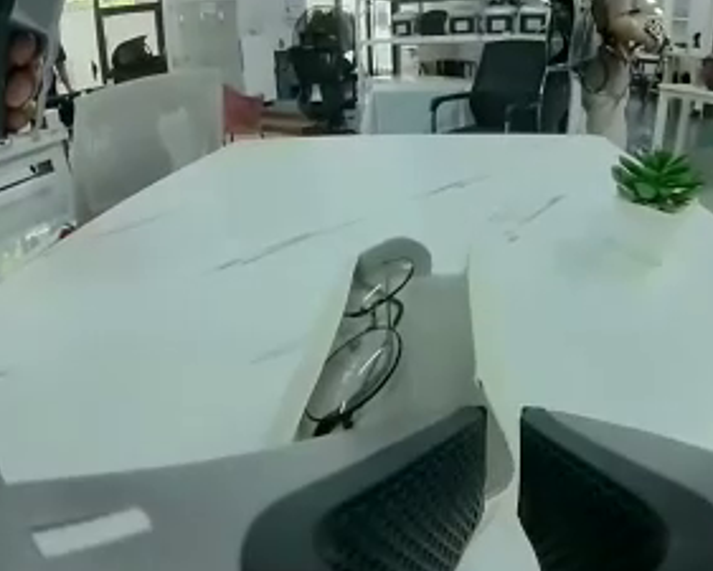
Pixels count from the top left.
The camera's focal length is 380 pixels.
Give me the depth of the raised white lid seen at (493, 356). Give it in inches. It's 7.6 in away.
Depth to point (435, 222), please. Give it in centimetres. Maybe 34.2 cm.
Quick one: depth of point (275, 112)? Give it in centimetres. The camera is 577.1 cm from point (275, 112).
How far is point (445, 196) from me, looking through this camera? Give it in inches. About 15.2 in from the camera.
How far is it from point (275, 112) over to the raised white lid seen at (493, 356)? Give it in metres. Around 6.318 m, point to point.
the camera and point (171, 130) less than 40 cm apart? No.
